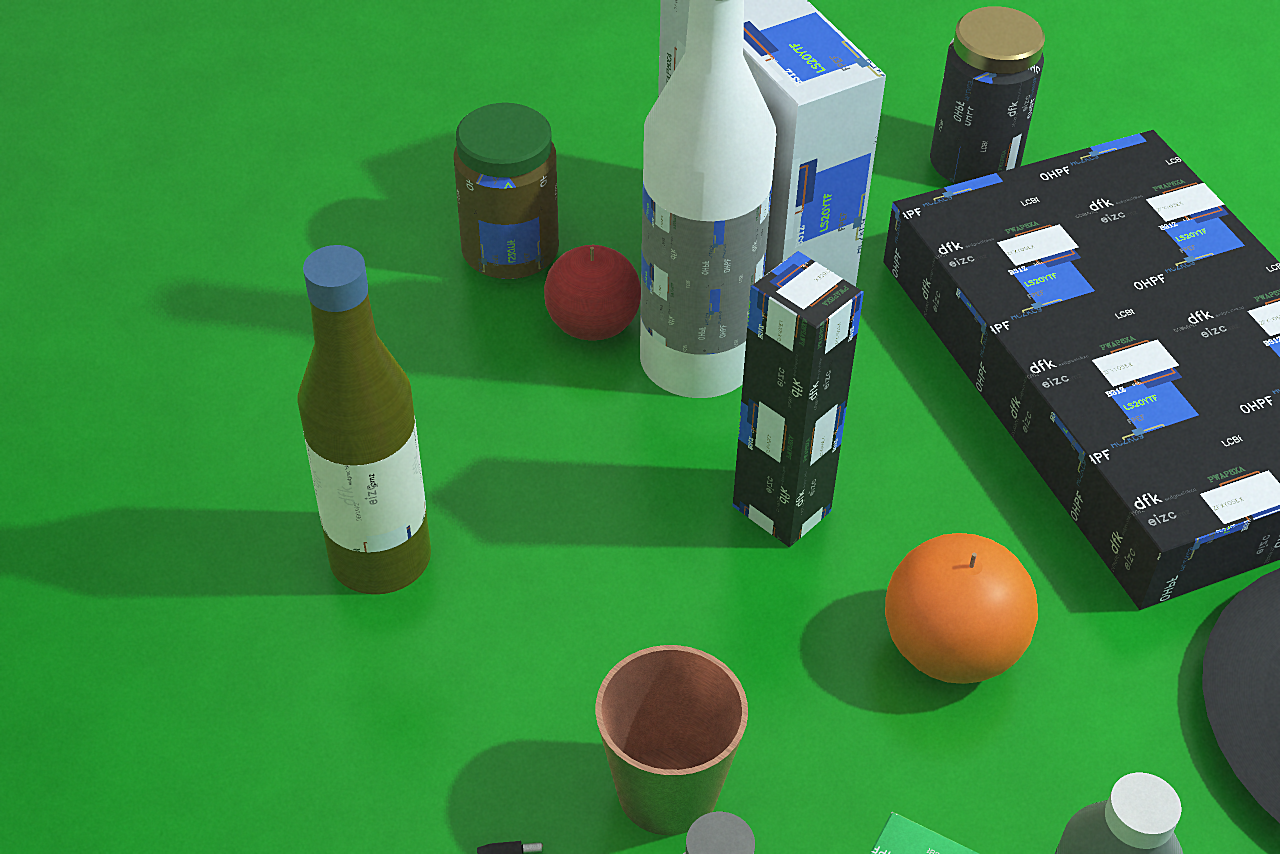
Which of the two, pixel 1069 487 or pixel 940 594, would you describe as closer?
pixel 940 594

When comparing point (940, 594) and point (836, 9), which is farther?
point (836, 9)

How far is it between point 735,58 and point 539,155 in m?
0.203

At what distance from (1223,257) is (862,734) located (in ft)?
1.361

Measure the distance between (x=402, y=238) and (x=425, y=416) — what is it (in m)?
0.168

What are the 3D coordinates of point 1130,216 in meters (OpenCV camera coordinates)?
(0.323, -0.139, 1.159)

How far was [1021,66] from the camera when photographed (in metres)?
1.179

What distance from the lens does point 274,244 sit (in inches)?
47.77

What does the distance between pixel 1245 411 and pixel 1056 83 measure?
15.52 inches

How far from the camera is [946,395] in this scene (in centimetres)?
112.7

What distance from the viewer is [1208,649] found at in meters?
0.981

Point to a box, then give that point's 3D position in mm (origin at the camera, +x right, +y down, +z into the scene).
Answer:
(794, 395), at (84, -17, 952)

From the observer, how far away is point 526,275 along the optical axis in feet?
3.891

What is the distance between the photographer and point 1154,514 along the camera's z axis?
0.992m

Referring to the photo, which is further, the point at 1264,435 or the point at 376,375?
the point at 1264,435

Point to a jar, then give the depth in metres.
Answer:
(506, 190), 1.127 metres

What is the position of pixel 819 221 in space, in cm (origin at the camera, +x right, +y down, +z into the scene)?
(11.0, -12.6, 108.1)

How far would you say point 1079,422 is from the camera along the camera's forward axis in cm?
103.7

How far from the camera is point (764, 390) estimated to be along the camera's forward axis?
97.0 centimetres
